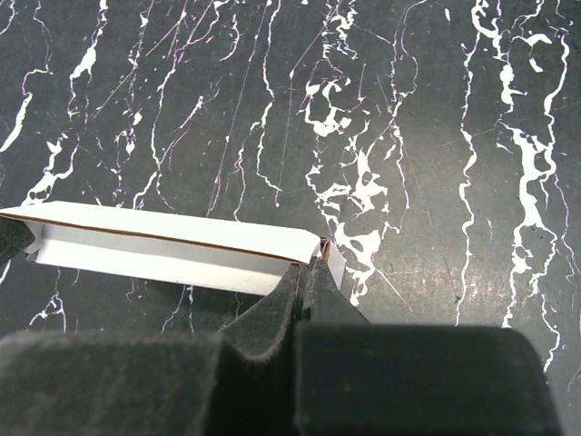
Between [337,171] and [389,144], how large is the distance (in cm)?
3.7

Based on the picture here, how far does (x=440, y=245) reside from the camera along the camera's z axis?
0.222 metres

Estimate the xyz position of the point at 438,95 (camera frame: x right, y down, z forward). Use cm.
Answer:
(9.7, -7.9, 24.8)

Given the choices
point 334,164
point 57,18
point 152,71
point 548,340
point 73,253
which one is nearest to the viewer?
point 73,253

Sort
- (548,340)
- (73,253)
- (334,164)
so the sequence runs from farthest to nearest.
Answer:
(334,164)
(548,340)
(73,253)

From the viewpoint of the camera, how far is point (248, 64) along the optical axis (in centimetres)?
28.1

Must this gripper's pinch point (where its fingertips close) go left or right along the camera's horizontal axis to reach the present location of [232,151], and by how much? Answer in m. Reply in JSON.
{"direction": "left", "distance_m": 0.044}

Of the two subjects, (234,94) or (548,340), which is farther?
(234,94)

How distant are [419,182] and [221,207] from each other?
12.5cm

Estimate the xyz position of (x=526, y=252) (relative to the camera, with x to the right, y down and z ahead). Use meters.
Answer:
(0.135, 0.019, 0.212)

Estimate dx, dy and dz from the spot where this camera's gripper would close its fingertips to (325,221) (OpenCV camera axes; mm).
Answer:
(15, -17, 91)

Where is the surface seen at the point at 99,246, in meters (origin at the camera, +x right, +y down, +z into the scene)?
(-0.077, 0.012, 0.166)

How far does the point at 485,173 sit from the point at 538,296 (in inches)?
3.05

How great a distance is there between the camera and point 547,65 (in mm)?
239

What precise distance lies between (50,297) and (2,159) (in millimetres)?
112

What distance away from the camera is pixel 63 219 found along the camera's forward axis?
162 mm

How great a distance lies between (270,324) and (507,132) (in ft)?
0.711

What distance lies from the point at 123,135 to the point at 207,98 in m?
0.063

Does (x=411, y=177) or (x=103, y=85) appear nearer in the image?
(x=411, y=177)

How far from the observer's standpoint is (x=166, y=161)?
272 mm

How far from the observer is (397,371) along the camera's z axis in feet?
0.101

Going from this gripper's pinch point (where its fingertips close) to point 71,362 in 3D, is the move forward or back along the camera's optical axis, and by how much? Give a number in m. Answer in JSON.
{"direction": "back", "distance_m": 0.115}

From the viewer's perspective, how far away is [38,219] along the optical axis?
0.163 meters

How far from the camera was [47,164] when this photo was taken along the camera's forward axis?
0.948 feet

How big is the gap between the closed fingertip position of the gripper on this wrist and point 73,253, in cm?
9.7

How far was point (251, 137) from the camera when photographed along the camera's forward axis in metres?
0.265

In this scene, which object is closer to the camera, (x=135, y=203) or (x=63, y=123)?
(x=135, y=203)
